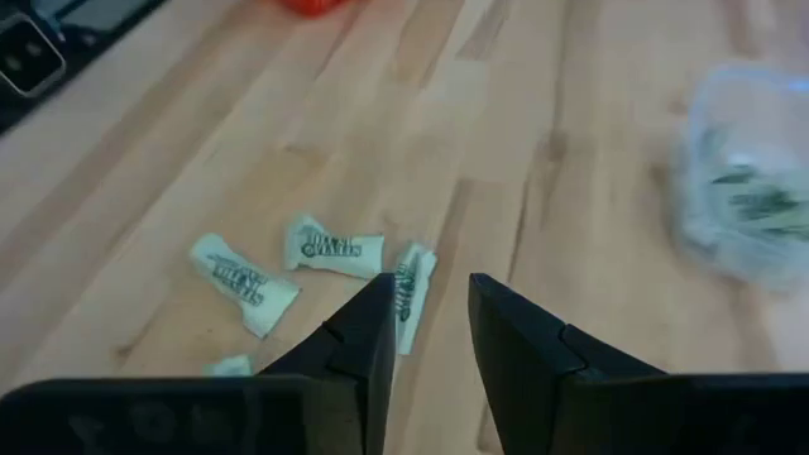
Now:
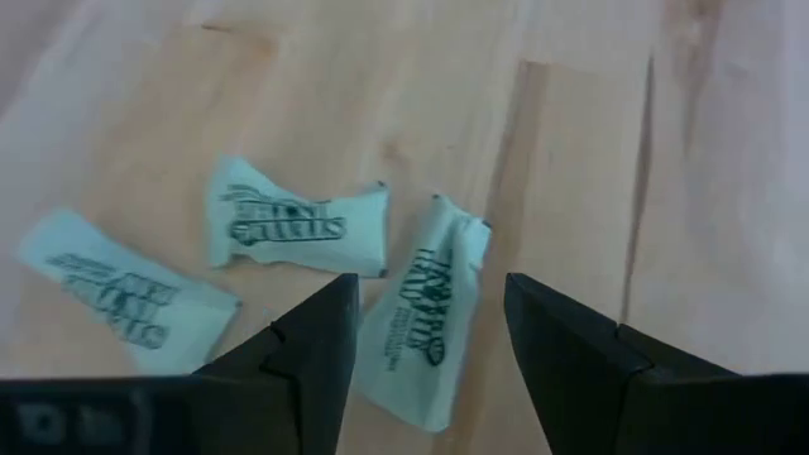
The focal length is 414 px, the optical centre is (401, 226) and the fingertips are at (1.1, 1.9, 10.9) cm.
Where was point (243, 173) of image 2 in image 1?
[308, 221]
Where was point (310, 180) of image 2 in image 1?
[341, 228]
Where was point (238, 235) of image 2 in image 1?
[306, 251]
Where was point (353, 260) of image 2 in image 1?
[364, 267]
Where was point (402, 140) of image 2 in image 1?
[392, 213]
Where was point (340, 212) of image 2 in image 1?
[359, 243]
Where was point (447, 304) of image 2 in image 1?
[412, 293]
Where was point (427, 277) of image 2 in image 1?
[403, 277]
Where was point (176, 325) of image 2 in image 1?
[267, 296]
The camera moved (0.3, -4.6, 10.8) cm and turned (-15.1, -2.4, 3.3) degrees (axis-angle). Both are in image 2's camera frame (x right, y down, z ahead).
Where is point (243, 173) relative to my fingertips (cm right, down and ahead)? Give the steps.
Same point in image 1: (308, 221)
Lens distortion: small
With the camera's turn undone = (308, 221) rotated by (15.1, 2.4, -3.3) degrees = (320, 115)
Disparity in x = 320 − 243 = 77 px
Pixels from centre = 320 − 401 = -81 px
Depth = (focal length × move right − pixels from centre × move ahead) ÷ disparity = (414 × 0.3 − (-81) × 10.8) ÷ 77 = (124.2 − (-874.8)) ÷ 77 = 999 ÷ 77 = 13.0 cm
Right of the camera = (x − centre x) × depth ÷ focal length = (243 − 401) × 13.0 ÷ 414 = -5.0 cm
Down from the camera = (y − centre y) × depth ÷ focal length = (173 − 226) × 13.0 ÷ 414 = -1.7 cm
From the fingertips = (right, down, depth) − fingertips = (-5.0, -1.7, 13.0) − (1.1, 1.9, 10.9) = (-6.1, -3.6, 2.1) cm
Would the fingertips close on that exact spot? no
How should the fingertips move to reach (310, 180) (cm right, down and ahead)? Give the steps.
Same point in image 1: (341, 228)
Lens distortion: small
With the camera's turn undone = (341, 228) rotated by (15.1, 2.4, -3.3) degrees = (354, 120)
Disparity in y = 120 − 180 = -60 px
Pixels from centre = 120 − 226 = -106 px
Depth = (focal length × move down − pixels from centre × move ahead) ÷ disparity = (414 × (-4.6) − (-106) × 10.8) ÷ (-60) = (-1904.4 − (-1144.8)) ÷ (-60) = -759.6 ÷ (-60) = 12.7 cm
Right of the camera = (x − centre x) × depth ÷ focal length = (310 − 401) × 12.7 ÷ 414 = -2.8 cm
Down from the camera = (y − centre y) × depth ÷ focal length = (180 − 226) × 12.7 ÷ 414 = -1.4 cm
From the fingertips = (right, down, depth) − fingertips = (-2.8, -1.4, 12.7) − (1.1, 1.9, 10.9) = (-3.9, -3.3, 1.8) cm
Would the fingertips close on that exact spot? no
